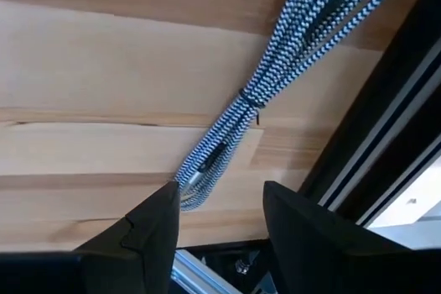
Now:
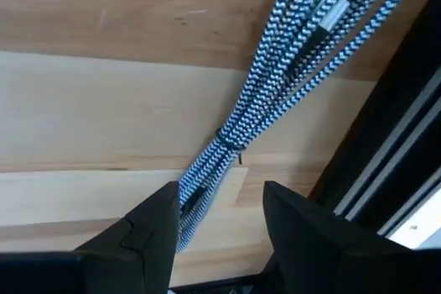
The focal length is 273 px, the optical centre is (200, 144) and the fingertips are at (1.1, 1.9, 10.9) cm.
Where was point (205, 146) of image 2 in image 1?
[228, 104]
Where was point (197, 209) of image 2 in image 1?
[215, 168]
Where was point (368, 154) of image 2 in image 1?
[370, 123]
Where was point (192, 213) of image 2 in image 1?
[210, 172]
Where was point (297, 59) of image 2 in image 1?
[314, 23]
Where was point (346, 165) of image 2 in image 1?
[352, 131]
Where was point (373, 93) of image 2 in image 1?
[380, 63]
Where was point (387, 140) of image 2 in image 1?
[387, 110]
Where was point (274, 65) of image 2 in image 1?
[295, 28]
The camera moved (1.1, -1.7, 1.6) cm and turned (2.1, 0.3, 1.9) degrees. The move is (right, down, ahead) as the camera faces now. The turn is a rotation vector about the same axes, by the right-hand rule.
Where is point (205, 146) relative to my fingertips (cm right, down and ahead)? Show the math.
Match in image 1: (228, 104)
Lens distortion: small
With the camera's turn undone = (228, 104) rotated by (-2.1, -0.3, -1.9) degrees = (225, 113)
Disparity in y = 113 - 146 = -33 px
Pixels from centre = 113 - 144 = -31 px
Depth = (focal length * move down - pixels from centre * move ahead) / disparity = (273 * (-1.7) - (-31) * 1.6) / (-33) = (-464.1 - (-49.6)) / (-33) = -414.5 / (-33) = 12.6 cm
Right of the camera = (x - centre x) * depth / focal length = (205 - 200) * 12.6 / 273 = 0.2 cm
Down from the camera = (y - centre y) * depth / focal length = (146 - 144) * 12.6 / 273 = 0.1 cm
Offset = (right, down, depth) - fingertips = (0.2, 0.1, 12.6) - (1.1, 1.9, 10.9) = (-0.9, -1.8, 1.7) cm
Would the fingertips close on that exact spot? no
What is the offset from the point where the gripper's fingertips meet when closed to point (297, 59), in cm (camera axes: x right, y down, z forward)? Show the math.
Match in image 1: (314, 23)
Lens distortion: small
With the camera's turn undone = (314, 23) rotated by (-2.1, -0.3, -1.9) degrees = (307, 31)
Disparity in y = 31 - 59 = -28 px
Pixels from centre = 31 - 144 = -113 px
Depth = (focal length * move down - pixels from centre * move ahead) / disparity = (273 * (-1.7) - (-113) * 1.6) / (-28) = (-464.1 - (-180.8)) / (-28) = -283.3 / (-28) = 10.1 cm
Right of the camera = (x - centre x) * depth / focal length = (297 - 200) * 10.1 / 273 = 3.6 cm
Down from the camera = (y - centre y) * depth / focal length = (59 - 144) * 10.1 / 273 = -3.1 cm
Offset = (right, down, depth) - fingertips = (3.6, -3.1, 10.1) - (1.1, 1.9, 10.9) = (2.5, -5.0, -0.8) cm
Would the fingertips close on that exact spot? no
